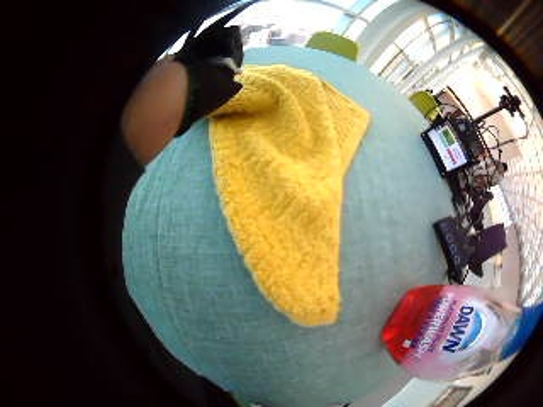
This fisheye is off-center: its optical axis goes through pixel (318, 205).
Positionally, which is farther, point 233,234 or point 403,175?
point 403,175

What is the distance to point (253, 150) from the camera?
91 millimetres

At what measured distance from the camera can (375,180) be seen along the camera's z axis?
14.4cm

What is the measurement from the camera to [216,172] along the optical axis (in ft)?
0.264

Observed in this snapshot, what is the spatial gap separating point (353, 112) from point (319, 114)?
8.2 cm

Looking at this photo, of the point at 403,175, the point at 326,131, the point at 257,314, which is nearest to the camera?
the point at 257,314

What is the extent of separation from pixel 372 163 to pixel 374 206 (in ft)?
0.176

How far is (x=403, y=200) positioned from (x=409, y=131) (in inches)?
8.49

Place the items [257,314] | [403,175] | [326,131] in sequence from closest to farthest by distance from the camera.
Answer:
[257,314] < [326,131] < [403,175]

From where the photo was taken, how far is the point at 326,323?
7.1cm

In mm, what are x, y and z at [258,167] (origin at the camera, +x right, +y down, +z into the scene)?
(-42, -27, 89)

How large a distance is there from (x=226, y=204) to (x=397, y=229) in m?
0.161

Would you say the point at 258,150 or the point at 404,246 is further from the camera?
the point at 404,246

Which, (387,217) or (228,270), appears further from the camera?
(387,217)

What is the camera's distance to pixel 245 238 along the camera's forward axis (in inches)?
2.96

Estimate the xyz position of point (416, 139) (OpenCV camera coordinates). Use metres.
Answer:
(0.226, -0.150, 0.244)

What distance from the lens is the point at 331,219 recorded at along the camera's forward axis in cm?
9.4

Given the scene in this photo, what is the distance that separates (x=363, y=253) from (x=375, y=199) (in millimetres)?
57

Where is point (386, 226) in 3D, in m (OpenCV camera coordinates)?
(0.069, 0.022, 0.131)

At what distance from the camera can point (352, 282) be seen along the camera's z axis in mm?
103

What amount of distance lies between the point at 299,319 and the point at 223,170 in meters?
0.113

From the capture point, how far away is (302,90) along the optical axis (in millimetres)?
114

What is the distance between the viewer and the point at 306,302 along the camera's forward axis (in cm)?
7.0
